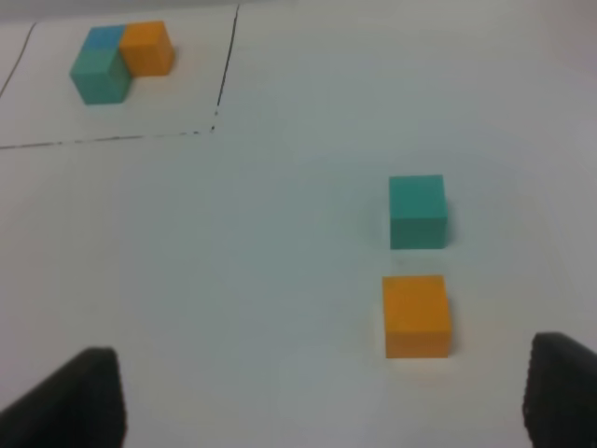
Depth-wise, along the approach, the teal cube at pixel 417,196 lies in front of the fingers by 10.8 inches.
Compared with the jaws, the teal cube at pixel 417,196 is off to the right.
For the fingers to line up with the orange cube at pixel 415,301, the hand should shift 3.0 inches right.
